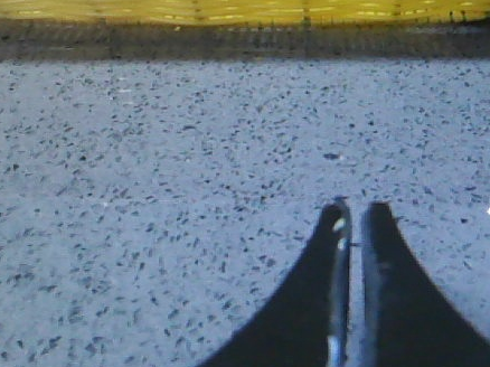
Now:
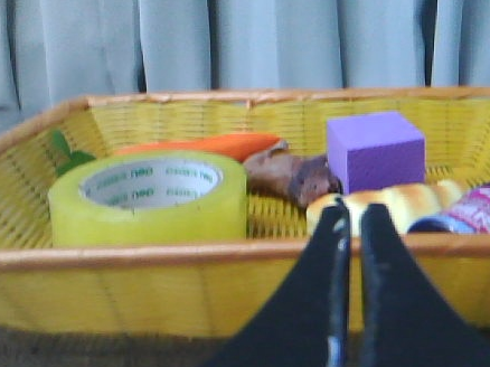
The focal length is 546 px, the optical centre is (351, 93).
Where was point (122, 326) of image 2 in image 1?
[96, 10]
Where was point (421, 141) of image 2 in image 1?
out of view
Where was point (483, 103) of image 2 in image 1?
out of view
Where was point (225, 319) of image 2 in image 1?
[212, 4]
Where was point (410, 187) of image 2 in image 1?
out of view
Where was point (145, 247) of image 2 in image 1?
out of view
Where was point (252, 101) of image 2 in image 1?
out of view
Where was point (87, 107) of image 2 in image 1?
out of view
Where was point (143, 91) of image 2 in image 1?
out of view
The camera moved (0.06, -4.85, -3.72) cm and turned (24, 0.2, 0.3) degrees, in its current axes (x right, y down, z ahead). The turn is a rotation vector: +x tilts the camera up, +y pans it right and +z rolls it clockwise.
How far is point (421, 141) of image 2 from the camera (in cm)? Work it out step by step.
Match in image 1: out of view, so can't triangulate
Estimated depth ≈ 39.2 cm
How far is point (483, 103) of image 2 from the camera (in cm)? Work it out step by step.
Match in image 1: out of view, so can't triangulate
Estimated depth ≈ 49.8 cm
